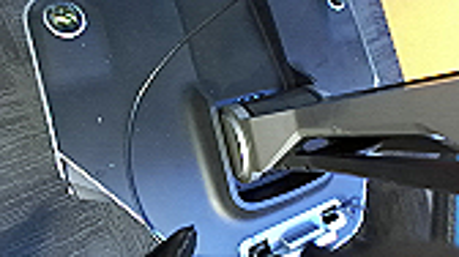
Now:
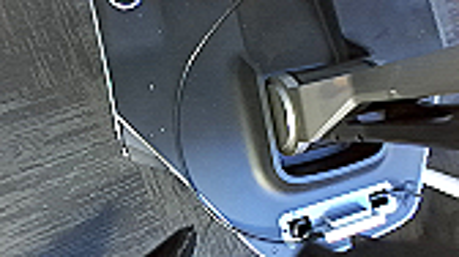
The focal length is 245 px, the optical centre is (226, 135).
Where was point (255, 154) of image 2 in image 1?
[211, 183]
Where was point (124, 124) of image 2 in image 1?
[68, 162]
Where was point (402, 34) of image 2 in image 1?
[340, 62]
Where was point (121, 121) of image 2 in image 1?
[65, 159]
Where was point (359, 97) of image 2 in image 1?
[303, 131]
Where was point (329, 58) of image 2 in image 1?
[277, 85]
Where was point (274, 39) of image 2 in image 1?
[226, 67]
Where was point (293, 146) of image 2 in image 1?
[248, 174]
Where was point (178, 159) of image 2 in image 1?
[132, 197]
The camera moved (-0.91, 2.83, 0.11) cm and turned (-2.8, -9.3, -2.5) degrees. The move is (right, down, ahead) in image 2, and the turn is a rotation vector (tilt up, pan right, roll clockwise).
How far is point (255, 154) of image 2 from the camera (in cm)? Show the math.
Match in image 1: (211, 183)
Lens distortion: small
Corrected for the turn = (211, 183) rotated by (2.8, 9.3, 2.5) degrees = (249, 171)
Disparity in y = 171 - 154 = 17 px
Pixels from centre = 171 - 135 = 36 px
Depth = (focal length * move down - pixels from centre * move ahead) / disparity = (245 * 2.83 - 36 * 0.11) / 17 = (693.35 - 3.96) / 17 = 689.39 / 17 = 40.6 cm
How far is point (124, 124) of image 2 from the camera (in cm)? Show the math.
Match in image 1: (68, 162)
Lens distortion: small
Corrected for the turn = (68, 162) rotated by (2.8, 9.3, 2.5) degrees = (119, 143)
Disparity in y = 143 - 124 = 19 px
Pixels from centre = 143 - 135 = 8 px
Depth = (focal length * move down - pixels from centre * move ahead) / disparity = (245 * 2.83 - 8 * 0.11) / 19 = (693.35 - 0.88) / 19 = 692.47 / 19 = 36.4 cm
